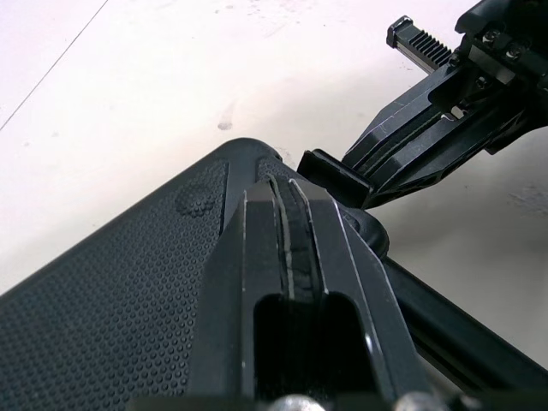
Tell me the distance from the viewpoint to point 116,241.
Around 4.0in
Tell me the distance from the viewpoint to point 22,304.
Around 3.8in
Tell me the distance from the viewpoint to the pebbled lid near 112,300.
Around 3.7in
Tell me the distance from the viewpoint to point 327,254.
Around 2.4in
